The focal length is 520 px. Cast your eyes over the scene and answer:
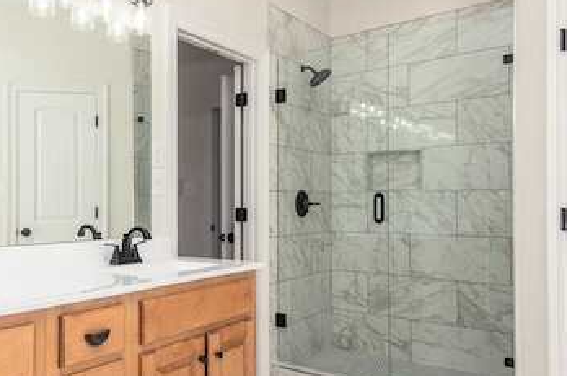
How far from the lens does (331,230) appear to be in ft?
13.0

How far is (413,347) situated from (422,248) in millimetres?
688

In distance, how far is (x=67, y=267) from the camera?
6.20ft

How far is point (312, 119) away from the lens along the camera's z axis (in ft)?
12.4

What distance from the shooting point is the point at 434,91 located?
12.1 feet

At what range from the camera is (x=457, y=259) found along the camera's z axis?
3.59 metres

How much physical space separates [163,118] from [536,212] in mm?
1722

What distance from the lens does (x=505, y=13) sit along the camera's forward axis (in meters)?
3.37

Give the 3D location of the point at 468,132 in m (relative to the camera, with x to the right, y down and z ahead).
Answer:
(1.16, -0.34, 3.56)

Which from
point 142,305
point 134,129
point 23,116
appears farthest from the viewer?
point 134,129

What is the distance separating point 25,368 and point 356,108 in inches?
125

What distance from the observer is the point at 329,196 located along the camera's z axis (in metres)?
3.97

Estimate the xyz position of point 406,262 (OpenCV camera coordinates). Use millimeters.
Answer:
(838, 532, 3750)

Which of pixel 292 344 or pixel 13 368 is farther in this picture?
pixel 292 344

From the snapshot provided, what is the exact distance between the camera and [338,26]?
162 inches

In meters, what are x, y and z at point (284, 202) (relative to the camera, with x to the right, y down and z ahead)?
(-0.01, 0.10, 3.42)

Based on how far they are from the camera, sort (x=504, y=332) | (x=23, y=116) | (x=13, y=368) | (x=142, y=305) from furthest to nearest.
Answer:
(x=504, y=332) > (x=23, y=116) > (x=142, y=305) > (x=13, y=368)

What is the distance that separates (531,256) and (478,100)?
1.37m

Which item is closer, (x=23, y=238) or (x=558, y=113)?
(x=23, y=238)

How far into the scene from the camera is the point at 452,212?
3.62 meters

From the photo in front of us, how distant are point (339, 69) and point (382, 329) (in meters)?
1.93

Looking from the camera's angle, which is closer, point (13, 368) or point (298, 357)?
point (13, 368)

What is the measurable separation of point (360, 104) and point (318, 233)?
3.21 feet
